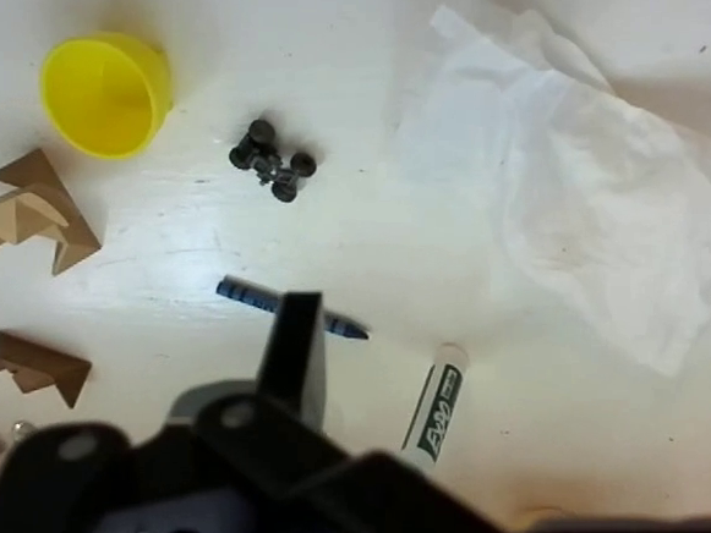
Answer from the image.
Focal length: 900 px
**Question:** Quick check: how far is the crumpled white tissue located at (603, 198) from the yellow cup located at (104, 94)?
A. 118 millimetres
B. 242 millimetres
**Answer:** B

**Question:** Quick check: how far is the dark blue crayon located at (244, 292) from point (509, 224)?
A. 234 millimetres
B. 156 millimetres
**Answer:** B

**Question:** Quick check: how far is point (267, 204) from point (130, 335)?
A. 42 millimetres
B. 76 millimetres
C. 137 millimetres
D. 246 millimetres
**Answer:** C

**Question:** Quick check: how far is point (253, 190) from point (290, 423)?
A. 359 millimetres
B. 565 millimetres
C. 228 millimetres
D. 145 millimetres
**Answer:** A

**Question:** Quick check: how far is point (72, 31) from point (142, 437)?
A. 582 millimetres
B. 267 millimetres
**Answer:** B

